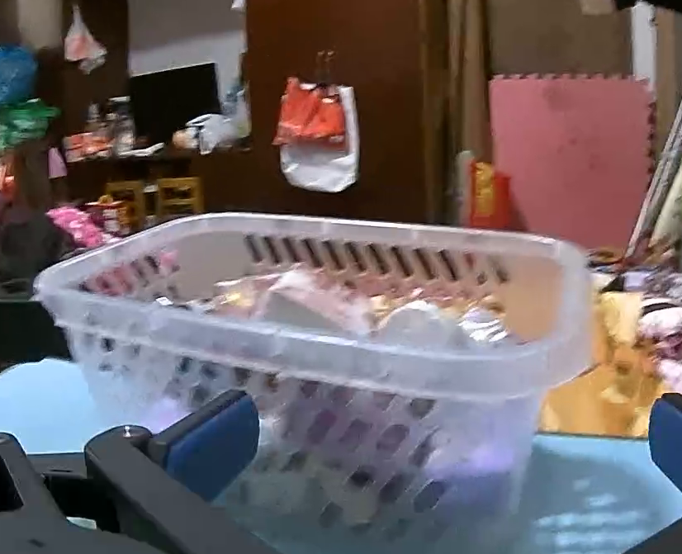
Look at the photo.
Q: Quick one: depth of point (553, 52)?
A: 257.1 cm.
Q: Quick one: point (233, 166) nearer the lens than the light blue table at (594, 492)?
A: No.
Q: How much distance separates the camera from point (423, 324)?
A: 27.8 cm.
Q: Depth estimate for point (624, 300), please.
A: 108.0 cm.
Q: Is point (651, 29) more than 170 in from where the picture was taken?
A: No.
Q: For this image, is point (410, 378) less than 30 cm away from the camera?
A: Yes.
